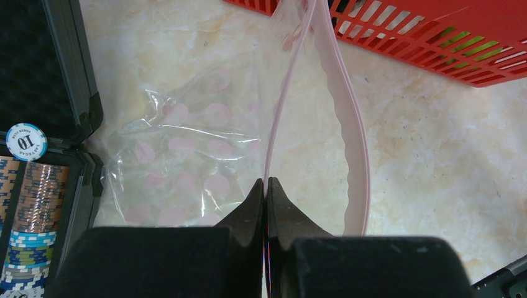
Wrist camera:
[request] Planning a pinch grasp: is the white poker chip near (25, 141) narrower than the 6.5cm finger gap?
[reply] Yes.
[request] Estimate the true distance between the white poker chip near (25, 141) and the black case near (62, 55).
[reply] 11.3cm.
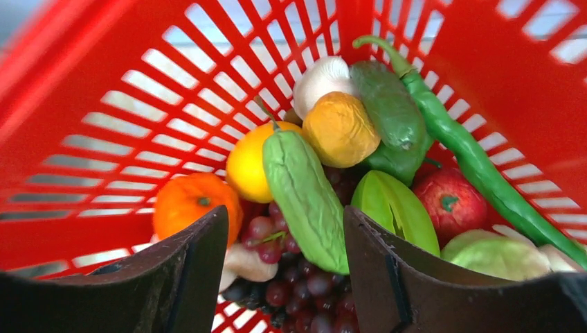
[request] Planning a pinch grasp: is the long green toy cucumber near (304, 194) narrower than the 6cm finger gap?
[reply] Yes.
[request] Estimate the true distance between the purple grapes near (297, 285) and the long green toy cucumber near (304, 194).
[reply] 9.2cm.
